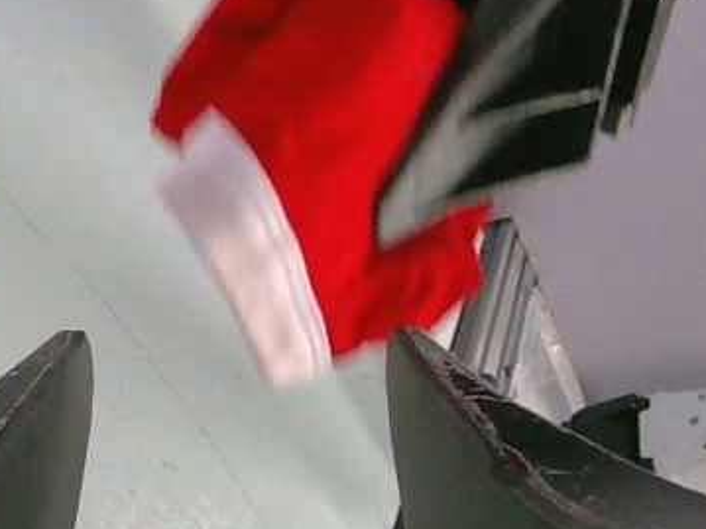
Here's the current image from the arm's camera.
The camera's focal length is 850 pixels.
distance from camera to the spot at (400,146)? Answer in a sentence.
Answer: The spot at (400,146) has a depth from the camera of 20.7 cm.
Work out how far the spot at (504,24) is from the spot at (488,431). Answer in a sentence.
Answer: Going straight from the spot at (504,24) to the spot at (488,431) covers 13.9 cm.
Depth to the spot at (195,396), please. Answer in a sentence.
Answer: Seen from the camera, the spot at (195,396) lies at a depth of 41.3 cm.
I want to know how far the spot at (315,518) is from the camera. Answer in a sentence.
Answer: Seen from the camera, the spot at (315,518) lies at a depth of 48.4 cm.
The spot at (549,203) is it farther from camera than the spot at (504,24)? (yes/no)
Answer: Yes.
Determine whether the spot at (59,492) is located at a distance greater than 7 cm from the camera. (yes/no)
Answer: Yes.
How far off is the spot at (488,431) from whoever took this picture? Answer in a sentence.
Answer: From the lens, the spot at (488,431) is about 9.8 cm away.
